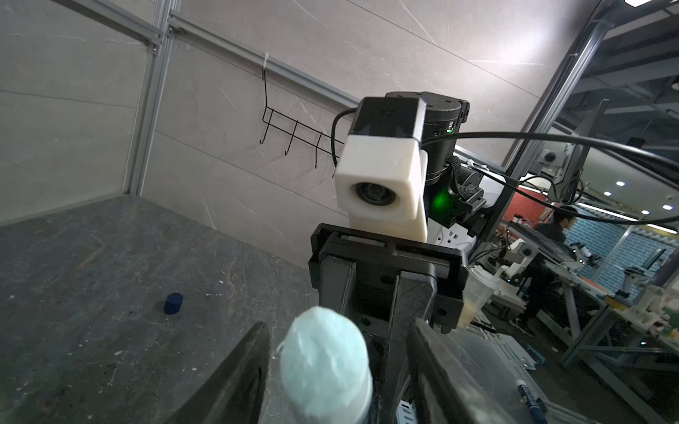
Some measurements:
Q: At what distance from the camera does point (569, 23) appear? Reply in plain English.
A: Its depth is about 593 millimetres.
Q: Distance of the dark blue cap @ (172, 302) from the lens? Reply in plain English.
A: 418 millimetres from the camera.
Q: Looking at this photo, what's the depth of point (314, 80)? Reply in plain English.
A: I'd estimate 631 millimetres.
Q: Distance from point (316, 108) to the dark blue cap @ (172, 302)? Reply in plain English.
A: Estimated: 538 millimetres.
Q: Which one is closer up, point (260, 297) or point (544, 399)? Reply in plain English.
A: It looks like point (260, 297) is nearer.
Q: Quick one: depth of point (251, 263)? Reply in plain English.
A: It's 639 millimetres away.
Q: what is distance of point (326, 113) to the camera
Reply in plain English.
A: Roughly 677 millimetres from the viewpoint.
